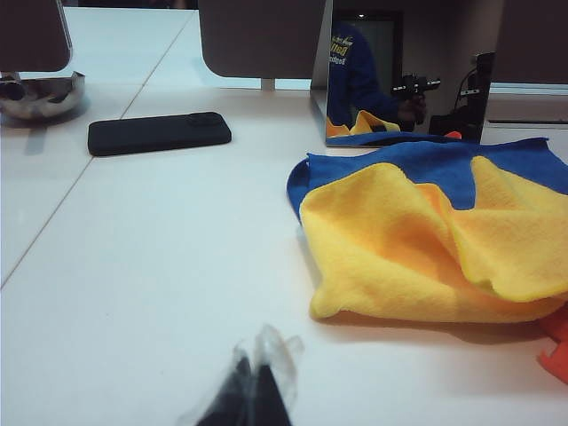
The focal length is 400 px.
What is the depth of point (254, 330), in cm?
26.4
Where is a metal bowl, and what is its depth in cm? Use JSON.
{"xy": [39, 97], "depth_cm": 49.2}
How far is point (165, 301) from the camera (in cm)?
28.1
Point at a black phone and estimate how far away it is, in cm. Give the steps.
Location: (158, 134)
Endpoints: (87, 140), (228, 128)
Size in pixels = √((228 - 87)² + (140 - 128)²) = 142 px
Actual size ≈ 16.0 cm
Depth = focal length · actual size / size in pixels = 400 · 16.0 / 142 = 45.1 cm
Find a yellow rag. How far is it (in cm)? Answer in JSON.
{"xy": [418, 248], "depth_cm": 29.6}
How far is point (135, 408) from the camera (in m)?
0.218
